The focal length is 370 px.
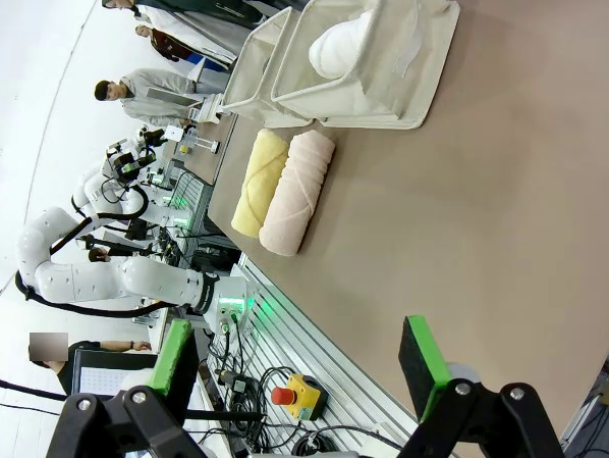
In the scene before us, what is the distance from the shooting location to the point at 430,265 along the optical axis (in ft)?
1.330

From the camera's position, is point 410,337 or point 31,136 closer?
point 410,337

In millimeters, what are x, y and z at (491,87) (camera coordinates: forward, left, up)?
(378, -220, 167)

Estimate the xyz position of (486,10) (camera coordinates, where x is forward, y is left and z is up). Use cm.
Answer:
(39.5, -24.3, 29.3)

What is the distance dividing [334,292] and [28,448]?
146.23 inches

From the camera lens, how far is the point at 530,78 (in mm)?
332

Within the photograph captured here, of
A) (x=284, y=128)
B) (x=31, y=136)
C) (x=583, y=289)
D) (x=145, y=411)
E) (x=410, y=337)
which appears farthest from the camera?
(x=31, y=136)

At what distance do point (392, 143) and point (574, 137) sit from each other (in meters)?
0.267

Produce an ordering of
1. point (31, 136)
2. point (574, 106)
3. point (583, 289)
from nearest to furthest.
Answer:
point (583, 289)
point (574, 106)
point (31, 136)

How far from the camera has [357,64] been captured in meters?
0.392

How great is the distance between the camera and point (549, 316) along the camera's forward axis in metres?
0.272

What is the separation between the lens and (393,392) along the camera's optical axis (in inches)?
15.70

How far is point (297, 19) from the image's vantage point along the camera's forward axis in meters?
0.645

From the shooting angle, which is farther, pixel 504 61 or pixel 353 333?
pixel 353 333

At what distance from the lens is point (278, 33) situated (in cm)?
79.9

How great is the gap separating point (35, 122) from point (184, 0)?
4.091 meters

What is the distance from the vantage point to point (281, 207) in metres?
0.621

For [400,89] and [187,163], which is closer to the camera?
[400,89]

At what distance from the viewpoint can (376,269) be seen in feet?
1.576

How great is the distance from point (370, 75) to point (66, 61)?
5.726m

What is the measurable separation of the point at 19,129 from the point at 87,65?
136.3cm

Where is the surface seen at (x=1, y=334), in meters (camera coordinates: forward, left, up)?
(3.213, 3.593, -1.227)

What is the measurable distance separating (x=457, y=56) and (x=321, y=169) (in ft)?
0.939
